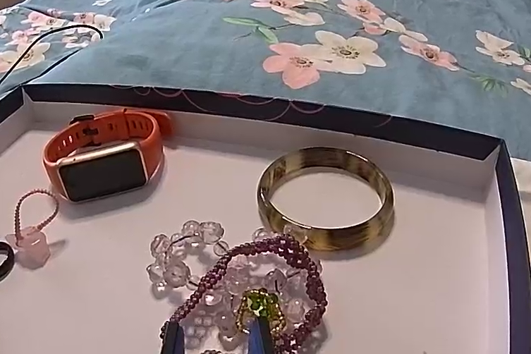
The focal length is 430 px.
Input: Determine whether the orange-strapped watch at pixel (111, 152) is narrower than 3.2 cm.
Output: nope
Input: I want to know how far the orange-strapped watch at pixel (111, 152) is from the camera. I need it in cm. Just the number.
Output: 20.3
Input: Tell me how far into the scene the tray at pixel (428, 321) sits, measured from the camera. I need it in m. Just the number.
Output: 0.147
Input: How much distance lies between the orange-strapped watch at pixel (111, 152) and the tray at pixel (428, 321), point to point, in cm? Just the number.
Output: 15.9
